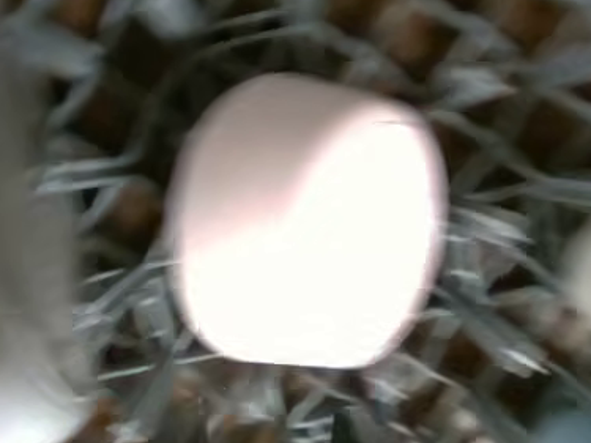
please estimate depth for the bowl located at (306,219)
I need it in millimeters. Number only.
Answer:
162
How far into the scene is the spot at (295,0), counting from the camera, in millimeters? Number only.
Answer:
256
Depth to the spot at (150,399), please. I need it in millimeters. Number only.
Answer:
279
What distance is the spot at (282,68) from the camera at, in millimeters? Number only.
Answer:
259
Tell which is farther away: the spot at (468,40) or the spot at (580,270).
Answer:
spot at (468,40)
